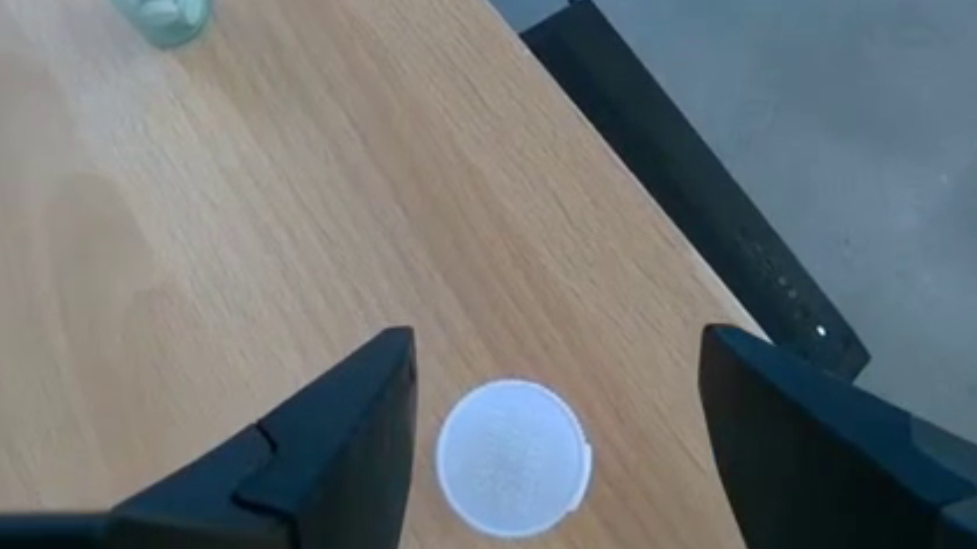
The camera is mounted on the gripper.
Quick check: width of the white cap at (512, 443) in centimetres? Something like 2.6 centimetres.
